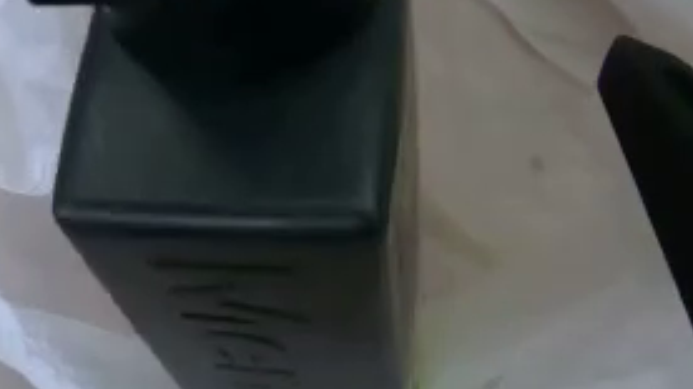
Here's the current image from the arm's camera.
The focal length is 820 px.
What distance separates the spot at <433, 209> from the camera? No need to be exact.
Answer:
around 195 millimetres
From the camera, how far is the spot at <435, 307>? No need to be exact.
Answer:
around 184 millimetres
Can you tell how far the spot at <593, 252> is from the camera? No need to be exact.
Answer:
around 186 millimetres
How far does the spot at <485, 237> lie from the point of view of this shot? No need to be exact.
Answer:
around 191 millimetres
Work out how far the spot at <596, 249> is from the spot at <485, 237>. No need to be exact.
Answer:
around 23 millimetres
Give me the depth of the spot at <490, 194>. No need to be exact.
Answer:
around 194 millimetres
